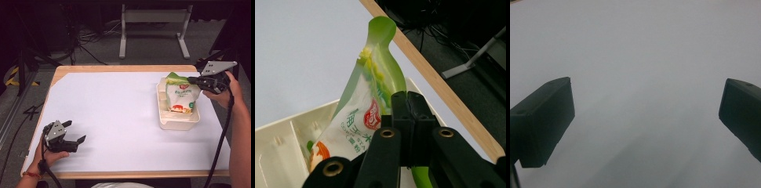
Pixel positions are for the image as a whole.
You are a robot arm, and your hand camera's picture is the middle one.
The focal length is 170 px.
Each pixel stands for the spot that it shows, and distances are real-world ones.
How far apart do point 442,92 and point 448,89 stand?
0.088ft

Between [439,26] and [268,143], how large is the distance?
6.739 ft

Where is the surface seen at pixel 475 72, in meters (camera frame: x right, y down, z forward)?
(0.974, -0.221, 1.678)

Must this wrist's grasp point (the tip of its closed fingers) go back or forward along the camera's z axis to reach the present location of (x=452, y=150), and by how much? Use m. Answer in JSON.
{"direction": "back", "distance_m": 0.051}

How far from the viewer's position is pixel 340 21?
421mm

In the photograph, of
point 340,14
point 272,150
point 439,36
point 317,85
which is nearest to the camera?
point 272,150

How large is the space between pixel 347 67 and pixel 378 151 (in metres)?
0.310

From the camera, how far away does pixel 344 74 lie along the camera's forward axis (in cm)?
34.3

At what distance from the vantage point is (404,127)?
0.080 meters

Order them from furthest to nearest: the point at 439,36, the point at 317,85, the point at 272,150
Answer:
the point at 439,36 → the point at 317,85 → the point at 272,150

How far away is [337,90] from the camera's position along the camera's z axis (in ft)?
1.054

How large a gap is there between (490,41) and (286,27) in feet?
4.982

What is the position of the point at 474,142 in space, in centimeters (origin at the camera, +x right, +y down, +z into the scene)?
(20.4, 10.4, 35.4)

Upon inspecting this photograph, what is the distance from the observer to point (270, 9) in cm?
37.6

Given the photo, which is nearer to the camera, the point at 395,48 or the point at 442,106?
the point at 442,106

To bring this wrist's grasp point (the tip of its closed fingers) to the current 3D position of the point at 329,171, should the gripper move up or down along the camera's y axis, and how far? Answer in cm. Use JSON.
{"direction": "down", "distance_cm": 1.9}

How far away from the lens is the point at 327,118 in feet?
0.884

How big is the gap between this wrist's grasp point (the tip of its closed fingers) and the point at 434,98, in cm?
30.0

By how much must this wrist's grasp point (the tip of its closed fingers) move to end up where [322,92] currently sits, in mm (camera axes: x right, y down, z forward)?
(-118, -10, 199)

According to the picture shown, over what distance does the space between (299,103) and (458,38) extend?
193.4 cm

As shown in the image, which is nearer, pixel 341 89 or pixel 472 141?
pixel 341 89

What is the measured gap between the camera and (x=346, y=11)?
17.67 inches

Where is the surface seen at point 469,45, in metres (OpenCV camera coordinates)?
(0.985, -0.535, 1.820)

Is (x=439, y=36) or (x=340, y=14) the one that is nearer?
(x=340, y=14)

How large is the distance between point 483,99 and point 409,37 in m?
0.904

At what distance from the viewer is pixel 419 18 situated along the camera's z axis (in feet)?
5.389

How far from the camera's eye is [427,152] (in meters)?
0.079
